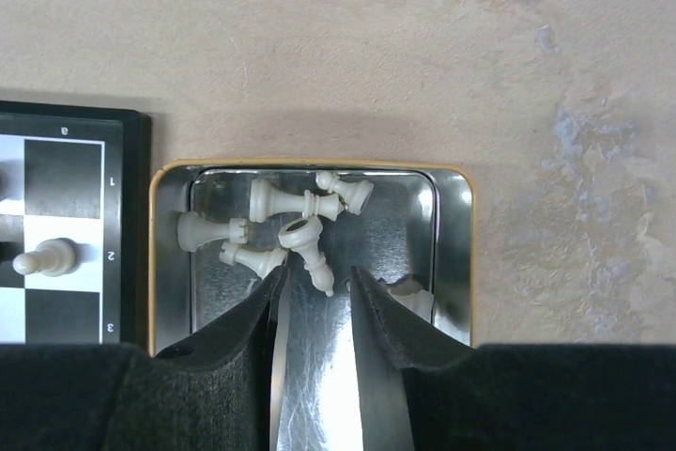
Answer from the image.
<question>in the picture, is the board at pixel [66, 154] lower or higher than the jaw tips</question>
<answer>Higher</answer>
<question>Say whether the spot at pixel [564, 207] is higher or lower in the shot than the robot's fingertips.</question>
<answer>Higher</answer>
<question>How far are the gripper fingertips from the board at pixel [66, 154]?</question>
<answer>About 11.8 cm</answer>
